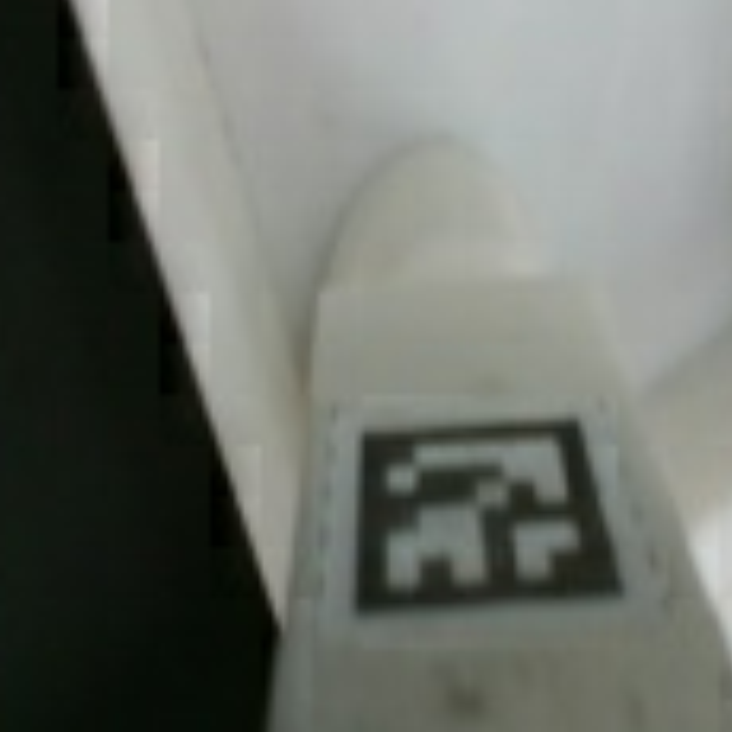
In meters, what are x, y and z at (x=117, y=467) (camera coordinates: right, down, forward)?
(-0.037, 0.009, 0.153)

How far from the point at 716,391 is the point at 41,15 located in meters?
0.10

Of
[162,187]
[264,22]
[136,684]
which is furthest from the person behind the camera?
[136,684]

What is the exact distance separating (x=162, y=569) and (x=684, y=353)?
0.08m

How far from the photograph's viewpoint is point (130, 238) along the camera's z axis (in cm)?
14.6

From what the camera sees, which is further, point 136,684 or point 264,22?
point 136,684

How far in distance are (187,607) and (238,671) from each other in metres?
0.01

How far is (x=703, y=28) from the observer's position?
142 mm

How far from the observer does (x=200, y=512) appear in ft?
0.51

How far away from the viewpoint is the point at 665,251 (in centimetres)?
14.8

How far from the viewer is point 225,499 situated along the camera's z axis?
0.15m

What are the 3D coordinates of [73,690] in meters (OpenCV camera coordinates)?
(-0.046, 0.029, 0.159)

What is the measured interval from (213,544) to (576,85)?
67mm

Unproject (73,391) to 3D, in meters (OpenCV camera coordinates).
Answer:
(-0.043, 0.002, 0.150)

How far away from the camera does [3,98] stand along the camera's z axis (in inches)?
5.56

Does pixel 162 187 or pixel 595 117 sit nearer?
pixel 162 187

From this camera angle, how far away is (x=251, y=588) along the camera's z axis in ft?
0.52

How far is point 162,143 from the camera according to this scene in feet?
0.38

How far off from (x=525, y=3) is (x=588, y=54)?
1.0 centimetres

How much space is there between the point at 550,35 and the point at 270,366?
0.05m

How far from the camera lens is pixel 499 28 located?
141mm

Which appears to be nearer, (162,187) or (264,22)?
(162,187)

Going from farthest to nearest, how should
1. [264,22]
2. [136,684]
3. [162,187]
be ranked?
1. [136,684]
2. [264,22]
3. [162,187]
